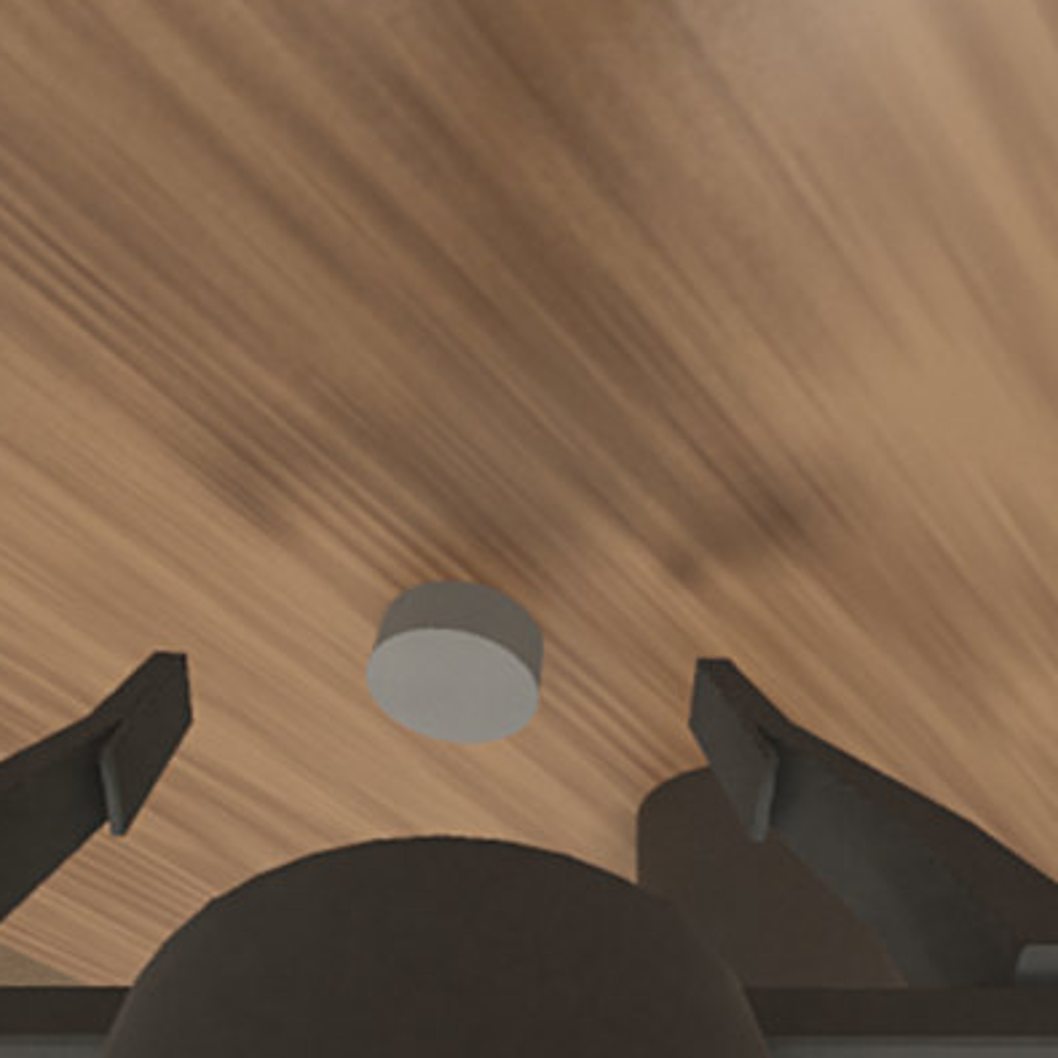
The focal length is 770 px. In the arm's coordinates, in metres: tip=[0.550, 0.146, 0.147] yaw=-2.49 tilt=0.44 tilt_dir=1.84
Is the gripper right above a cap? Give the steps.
Cap: pixel (456, 662)
Where the gripper would land: (483, 516)
Offset right in the picture ≈ -0.003 m
Offset up in the picture ≈ -0.032 m
Picture right, in the arm's axes = (cos(yaw), sin(yaw)) = (cos(-2.49), sin(-2.49)) = (-0.795, -0.606)
Picture up, in the arm's axes = (-sin(yaw), cos(yaw)) = (0.606, -0.795)
Move = offset right × picture right + offset up × picture up = -0.003 × (-0.795, -0.606) + (-0.032) × (0.606, -0.795) = (-0.017, 0.027) m
Goal = tip + move = (0.550, 0.146) + (-0.017, 0.027) = (0.533, 0.173) m
Distance to move = √((-0.017)² + 0.027²) = 0.032 m
Lined up (within 0.02 m)? 0.032 ≥ 0.02, so no
